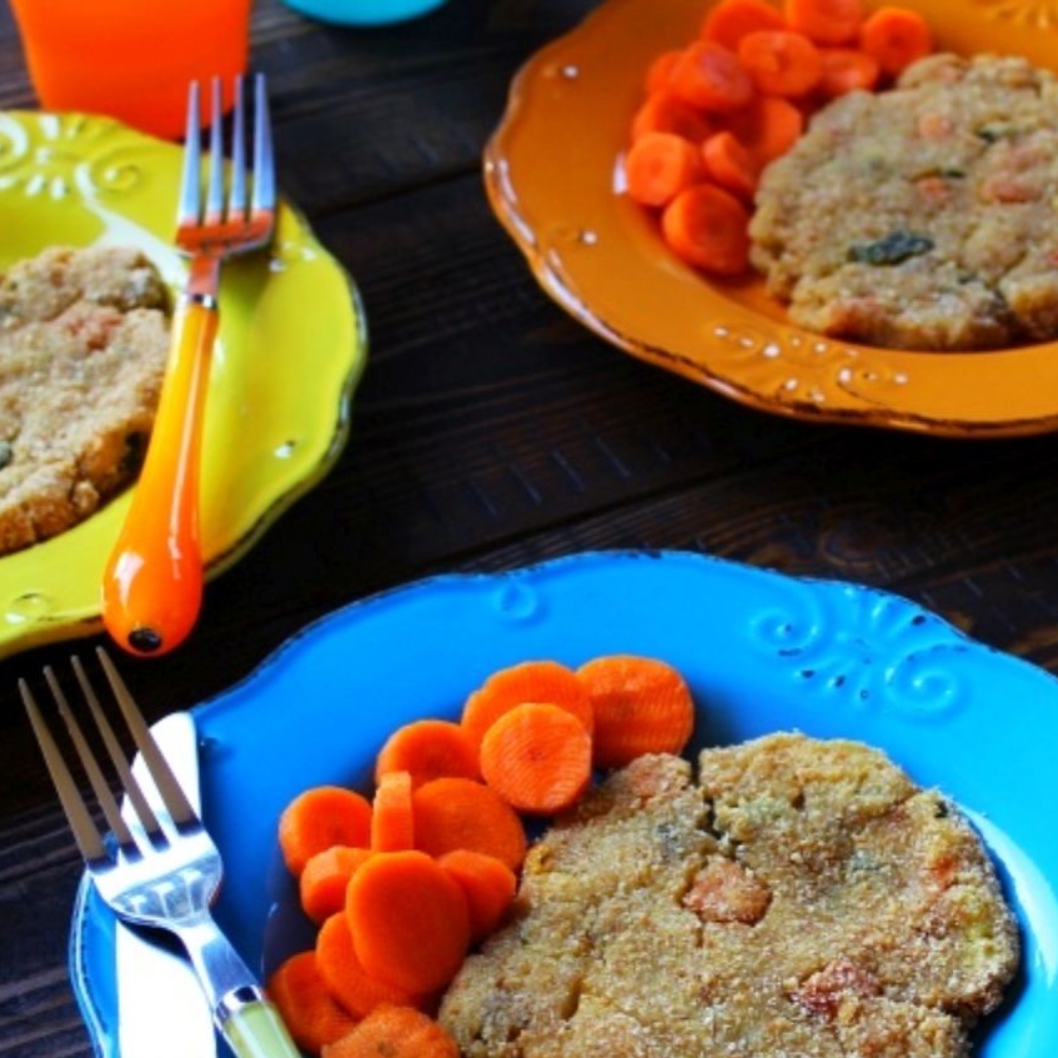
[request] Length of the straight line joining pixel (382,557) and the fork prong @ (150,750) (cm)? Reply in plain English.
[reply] It comes to 13.7cm.
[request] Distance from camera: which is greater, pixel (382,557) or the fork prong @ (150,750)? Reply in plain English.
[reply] That would be pixel (382,557).
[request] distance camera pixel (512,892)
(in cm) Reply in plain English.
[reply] Its depth is about 68.3cm.
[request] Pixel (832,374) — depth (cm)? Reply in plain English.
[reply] Roughly 80.9cm from the viewpoint.
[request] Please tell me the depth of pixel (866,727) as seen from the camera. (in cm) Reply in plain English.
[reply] Depth: 72.0cm.
